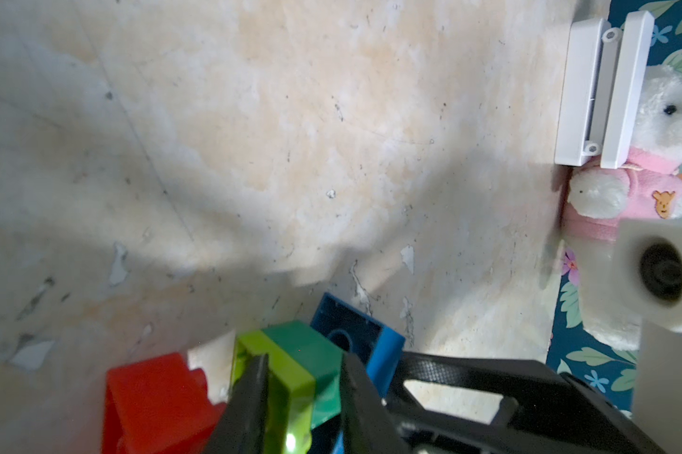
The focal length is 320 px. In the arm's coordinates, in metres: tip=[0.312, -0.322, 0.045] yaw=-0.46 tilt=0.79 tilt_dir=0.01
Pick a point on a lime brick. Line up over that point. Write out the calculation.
Lime brick: at (289, 372)
Spot straight below the gripper: (307, 370)
Gap right in the picture ≈ -0.006 m
Gap up in the picture ≈ 0.000 m
Picture right, in the arm's axes = (cos(yaw), sin(yaw)) = (cos(-0.46), sin(-0.46)) = (0.896, -0.444)
Picture up, in the arm's axes = (-sin(yaw), cos(yaw)) = (0.444, 0.896)
Move = gap right × picture right + gap up × picture up = -0.006 × (0.896, -0.444) + 0.000 × (0.444, 0.896) = (-0.005, 0.003) m
Target = tip + move = (0.312, -0.322) + (-0.005, 0.003) = (0.307, -0.319) m
Distance to move = √((-0.005)² + 0.003²) = 0.006 m
Lined up to begin with (within 0.02 m)? 0.006 < 0.02, so yes
